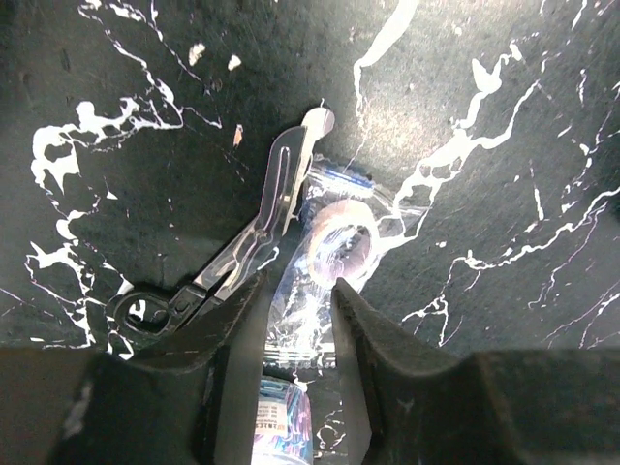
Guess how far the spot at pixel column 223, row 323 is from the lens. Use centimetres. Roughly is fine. Around 9 centimetres.
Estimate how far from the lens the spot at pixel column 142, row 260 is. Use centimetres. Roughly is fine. Somewhere near 17 centimetres.
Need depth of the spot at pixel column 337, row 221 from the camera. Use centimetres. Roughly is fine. 15 centimetres.
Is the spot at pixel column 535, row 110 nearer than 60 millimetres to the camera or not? No.
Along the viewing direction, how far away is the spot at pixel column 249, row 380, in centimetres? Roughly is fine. Roughly 10 centimetres.
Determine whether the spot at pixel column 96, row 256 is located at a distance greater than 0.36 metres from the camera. No.
